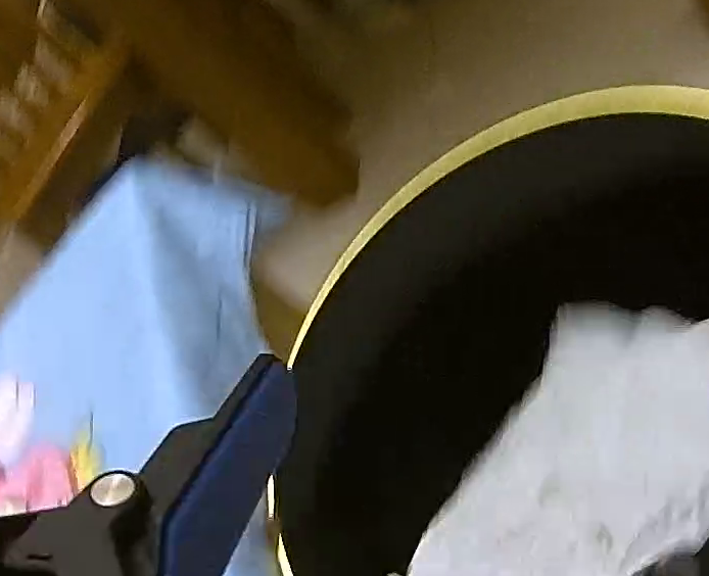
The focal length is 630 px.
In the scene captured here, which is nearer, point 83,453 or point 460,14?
point 83,453

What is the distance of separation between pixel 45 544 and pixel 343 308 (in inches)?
8.31

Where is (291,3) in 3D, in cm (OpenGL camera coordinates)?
(-21.0, 80.2, -168.3)

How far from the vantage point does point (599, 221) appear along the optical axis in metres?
0.272

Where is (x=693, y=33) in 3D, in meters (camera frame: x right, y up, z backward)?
(0.491, 0.372, -0.773)

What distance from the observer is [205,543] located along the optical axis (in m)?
0.082

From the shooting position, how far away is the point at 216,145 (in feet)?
5.027

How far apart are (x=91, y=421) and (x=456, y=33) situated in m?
1.083

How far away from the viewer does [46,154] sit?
3.081 ft

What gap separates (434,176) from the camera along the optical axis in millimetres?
270

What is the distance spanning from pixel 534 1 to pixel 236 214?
0.877 metres

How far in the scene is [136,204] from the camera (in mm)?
425

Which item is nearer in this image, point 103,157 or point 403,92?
point 103,157

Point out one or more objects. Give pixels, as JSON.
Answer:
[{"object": "crumpled white tissue", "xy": [585, 483]}]

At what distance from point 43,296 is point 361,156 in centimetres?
79.1

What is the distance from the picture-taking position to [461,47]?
1132 mm

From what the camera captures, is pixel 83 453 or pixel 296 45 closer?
pixel 83 453

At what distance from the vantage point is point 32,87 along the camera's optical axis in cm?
118.6
